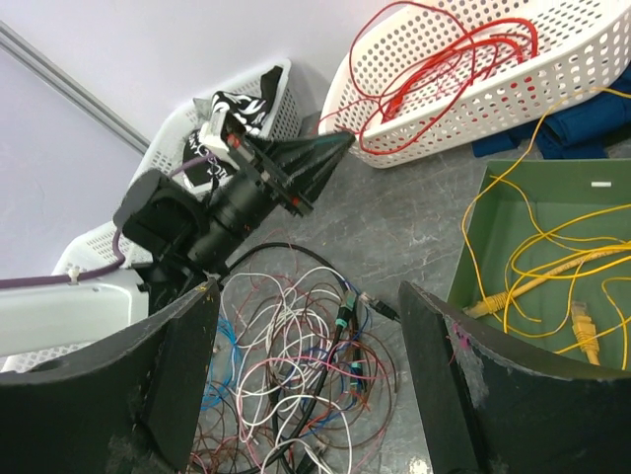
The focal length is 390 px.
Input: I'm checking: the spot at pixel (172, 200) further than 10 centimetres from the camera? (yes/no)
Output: yes
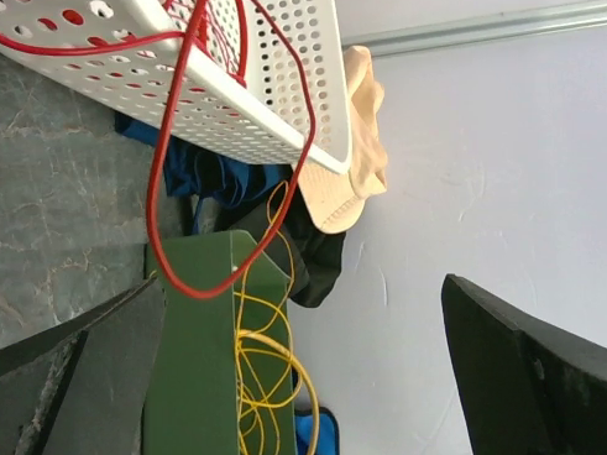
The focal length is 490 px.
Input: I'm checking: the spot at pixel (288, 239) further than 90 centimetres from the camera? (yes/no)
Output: no
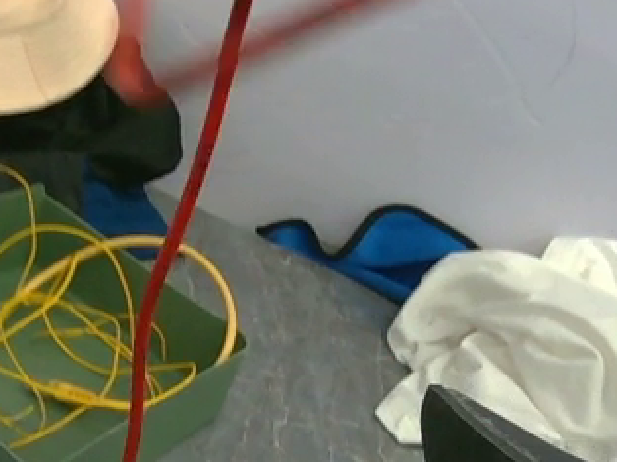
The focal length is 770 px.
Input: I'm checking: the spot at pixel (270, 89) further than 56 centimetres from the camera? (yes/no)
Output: yes
